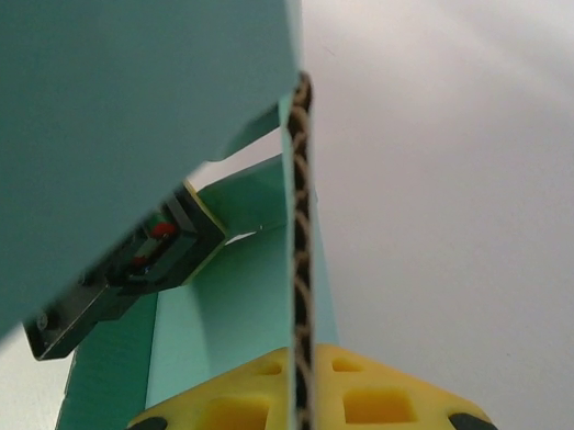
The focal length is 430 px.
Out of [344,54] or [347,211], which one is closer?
[347,211]

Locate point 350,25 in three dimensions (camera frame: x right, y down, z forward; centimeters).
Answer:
(5.3, -15.7, 35.0)

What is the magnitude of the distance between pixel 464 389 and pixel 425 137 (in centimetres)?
15.3

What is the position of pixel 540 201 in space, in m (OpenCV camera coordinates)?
(0.143, -0.008, 0.236)

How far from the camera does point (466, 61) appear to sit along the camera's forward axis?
0.30m

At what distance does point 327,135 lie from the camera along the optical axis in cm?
29.2

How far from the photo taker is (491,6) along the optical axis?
1.082 feet

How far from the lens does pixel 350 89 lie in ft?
1.02

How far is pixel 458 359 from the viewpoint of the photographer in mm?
203

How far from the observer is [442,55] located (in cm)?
31.1

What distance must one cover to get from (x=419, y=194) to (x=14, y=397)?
0.26 metres

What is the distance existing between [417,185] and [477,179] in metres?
0.04

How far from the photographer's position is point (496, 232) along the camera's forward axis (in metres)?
0.23

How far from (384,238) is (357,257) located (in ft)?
0.06

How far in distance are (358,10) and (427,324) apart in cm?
27.2

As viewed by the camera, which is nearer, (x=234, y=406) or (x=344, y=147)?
(x=234, y=406)

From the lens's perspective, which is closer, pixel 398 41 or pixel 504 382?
pixel 504 382

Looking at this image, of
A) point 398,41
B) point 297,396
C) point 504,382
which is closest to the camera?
point 297,396

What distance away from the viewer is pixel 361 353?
214 mm

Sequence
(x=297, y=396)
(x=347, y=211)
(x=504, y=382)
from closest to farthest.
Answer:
(x=297, y=396), (x=504, y=382), (x=347, y=211)

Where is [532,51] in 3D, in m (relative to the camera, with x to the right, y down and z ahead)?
(0.176, -0.117, 0.296)

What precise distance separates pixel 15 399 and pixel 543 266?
291 mm

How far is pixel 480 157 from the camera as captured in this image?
0.26m
